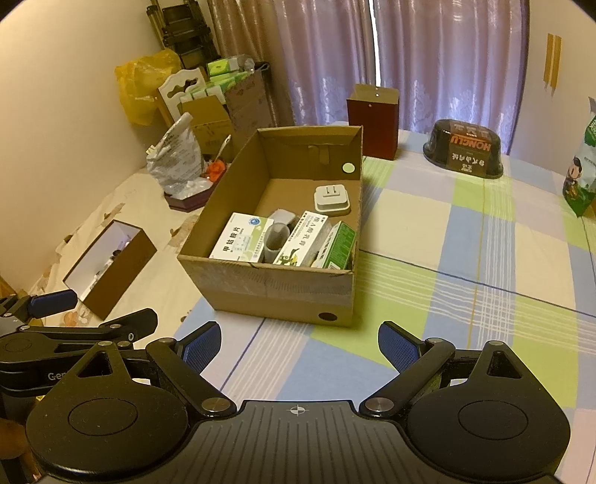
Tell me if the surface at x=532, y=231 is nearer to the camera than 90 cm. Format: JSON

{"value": true}

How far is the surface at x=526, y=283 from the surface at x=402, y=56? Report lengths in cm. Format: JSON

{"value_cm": 138.3}

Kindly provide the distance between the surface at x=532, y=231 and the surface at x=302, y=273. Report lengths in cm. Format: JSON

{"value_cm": 48.7}

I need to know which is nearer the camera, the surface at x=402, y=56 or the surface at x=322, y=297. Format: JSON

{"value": "surface at x=322, y=297"}

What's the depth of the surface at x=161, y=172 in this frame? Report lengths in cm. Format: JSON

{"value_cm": 102.9}

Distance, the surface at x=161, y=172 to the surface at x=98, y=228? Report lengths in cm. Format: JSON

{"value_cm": 49.1}

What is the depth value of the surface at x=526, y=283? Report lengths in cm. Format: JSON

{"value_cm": 34.9}

